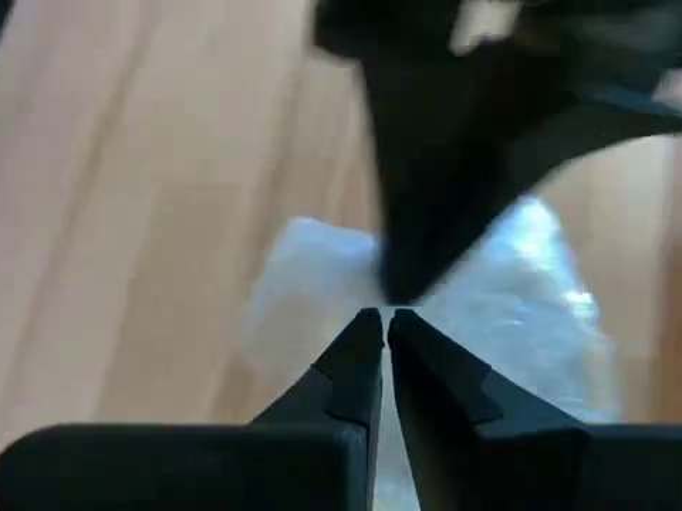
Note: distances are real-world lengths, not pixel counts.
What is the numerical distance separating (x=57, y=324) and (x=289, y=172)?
11.7 cm

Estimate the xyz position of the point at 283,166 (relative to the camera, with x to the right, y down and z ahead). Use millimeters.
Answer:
(-26, -40, 209)

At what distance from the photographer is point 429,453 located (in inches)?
2.93

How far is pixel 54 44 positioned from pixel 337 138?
13.5 cm

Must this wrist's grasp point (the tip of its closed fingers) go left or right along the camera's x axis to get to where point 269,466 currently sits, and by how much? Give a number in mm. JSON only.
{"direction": "left", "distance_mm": 20}

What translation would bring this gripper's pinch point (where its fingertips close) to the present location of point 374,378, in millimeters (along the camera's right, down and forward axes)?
(-9, 0, -37)

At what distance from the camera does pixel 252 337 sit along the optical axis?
199 millimetres

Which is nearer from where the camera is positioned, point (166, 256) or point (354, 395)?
point (354, 395)

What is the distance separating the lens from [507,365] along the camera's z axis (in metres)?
0.169

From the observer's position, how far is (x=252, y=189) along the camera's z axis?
0.207 m

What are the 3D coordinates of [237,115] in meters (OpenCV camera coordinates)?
(-0.047, -0.064, 0.211)

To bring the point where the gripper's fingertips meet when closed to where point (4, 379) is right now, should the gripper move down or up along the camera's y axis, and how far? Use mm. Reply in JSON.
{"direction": "down", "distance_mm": 32}

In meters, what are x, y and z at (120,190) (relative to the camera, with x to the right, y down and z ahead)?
(-0.097, -0.028, 0.204)

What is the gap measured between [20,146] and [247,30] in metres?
0.113

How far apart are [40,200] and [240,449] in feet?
0.690

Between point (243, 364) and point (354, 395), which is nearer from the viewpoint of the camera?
point (354, 395)

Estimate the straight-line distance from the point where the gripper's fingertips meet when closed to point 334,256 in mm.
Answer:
96

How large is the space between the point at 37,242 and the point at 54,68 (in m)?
0.079

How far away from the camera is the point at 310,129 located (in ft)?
0.694

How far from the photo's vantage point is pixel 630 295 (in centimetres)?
20.8

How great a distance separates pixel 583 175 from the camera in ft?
0.708

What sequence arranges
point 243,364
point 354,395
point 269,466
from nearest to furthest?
point 269,466, point 354,395, point 243,364

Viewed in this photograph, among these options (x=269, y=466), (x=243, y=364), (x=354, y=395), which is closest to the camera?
(x=269, y=466)

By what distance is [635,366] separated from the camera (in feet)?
0.667

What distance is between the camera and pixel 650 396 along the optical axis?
7.95 inches

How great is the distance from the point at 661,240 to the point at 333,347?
7.94 inches

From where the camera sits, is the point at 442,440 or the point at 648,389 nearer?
the point at 442,440
